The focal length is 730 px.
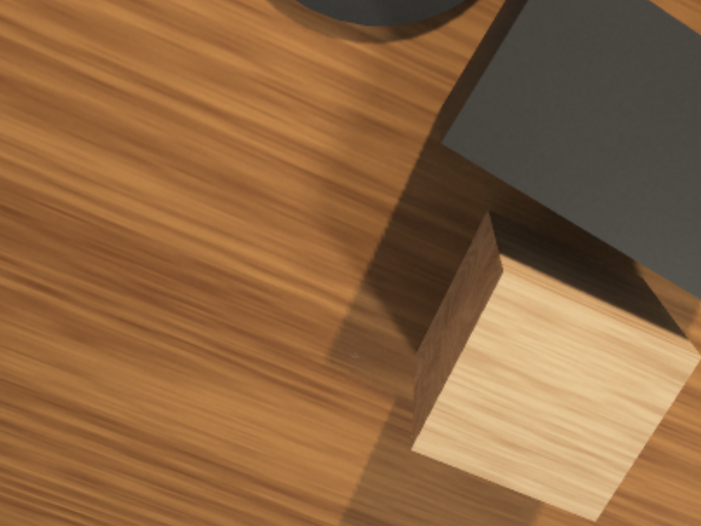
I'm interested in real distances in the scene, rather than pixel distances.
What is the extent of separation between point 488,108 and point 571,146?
0.023 m

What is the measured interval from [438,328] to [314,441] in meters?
0.074

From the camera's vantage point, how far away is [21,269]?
0.273m

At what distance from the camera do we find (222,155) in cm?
25.0

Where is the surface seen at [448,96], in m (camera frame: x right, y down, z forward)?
(0.032, -0.053, 0.233)

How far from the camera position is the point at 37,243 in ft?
0.881

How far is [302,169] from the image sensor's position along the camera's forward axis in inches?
9.79

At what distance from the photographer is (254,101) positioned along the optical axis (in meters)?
0.243

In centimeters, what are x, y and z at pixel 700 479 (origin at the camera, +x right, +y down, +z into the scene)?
(13.6, 8.5, 27.3)

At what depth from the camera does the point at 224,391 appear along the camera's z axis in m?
0.281

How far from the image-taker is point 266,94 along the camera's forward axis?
24.2 cm

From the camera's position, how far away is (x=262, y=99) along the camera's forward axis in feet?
0.795
